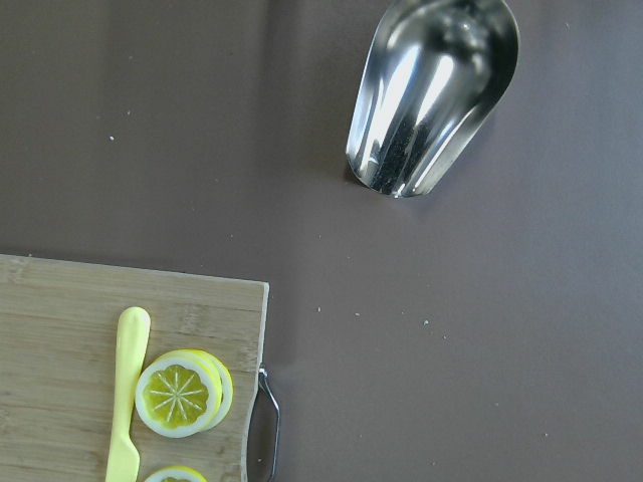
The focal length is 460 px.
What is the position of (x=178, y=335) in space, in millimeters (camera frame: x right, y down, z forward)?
(-105, 70, 339)

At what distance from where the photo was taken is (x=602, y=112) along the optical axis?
346mm

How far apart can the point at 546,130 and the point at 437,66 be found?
0.318ft

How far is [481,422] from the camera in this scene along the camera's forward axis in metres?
0.348

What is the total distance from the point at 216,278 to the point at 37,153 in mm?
173

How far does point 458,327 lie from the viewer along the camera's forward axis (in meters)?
0.349

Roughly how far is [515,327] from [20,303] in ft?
1.211

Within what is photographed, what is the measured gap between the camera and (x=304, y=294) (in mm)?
353

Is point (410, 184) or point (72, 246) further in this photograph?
point (72, 246)

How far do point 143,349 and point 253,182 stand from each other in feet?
0.481

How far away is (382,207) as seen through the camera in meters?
0.352

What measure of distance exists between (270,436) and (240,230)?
158 mm

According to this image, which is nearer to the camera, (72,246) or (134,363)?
(134,363)

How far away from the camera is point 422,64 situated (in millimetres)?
327

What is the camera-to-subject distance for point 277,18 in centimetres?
35.4

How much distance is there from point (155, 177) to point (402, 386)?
0.247 meters

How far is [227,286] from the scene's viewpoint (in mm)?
339

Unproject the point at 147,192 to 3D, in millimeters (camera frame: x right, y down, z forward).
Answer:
(-135, -36, 358)

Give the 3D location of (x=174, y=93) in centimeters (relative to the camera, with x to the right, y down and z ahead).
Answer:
(-11.4, -11.2, 35.7)

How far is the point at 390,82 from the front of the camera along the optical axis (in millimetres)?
325
